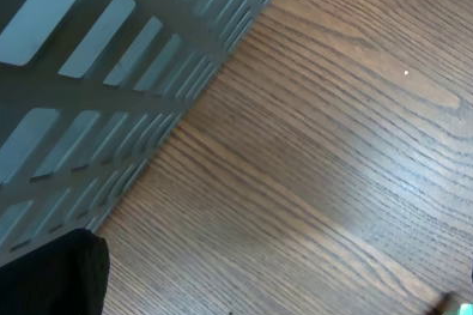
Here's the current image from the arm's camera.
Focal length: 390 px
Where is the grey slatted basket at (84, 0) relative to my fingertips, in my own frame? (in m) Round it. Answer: 0.05m left, then 0.05m up, then 0.03m forward
